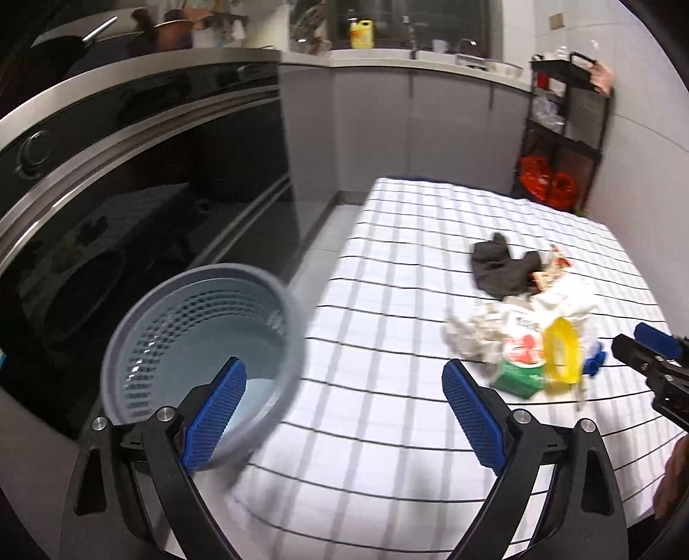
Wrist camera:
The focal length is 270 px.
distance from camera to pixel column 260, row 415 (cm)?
18.9 cm
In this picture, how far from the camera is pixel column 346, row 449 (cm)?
18.9 cm
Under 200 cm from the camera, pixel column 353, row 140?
yes
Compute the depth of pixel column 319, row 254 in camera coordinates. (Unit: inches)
42.7 in
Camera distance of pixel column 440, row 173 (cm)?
112.2 cm
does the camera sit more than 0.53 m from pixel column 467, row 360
no
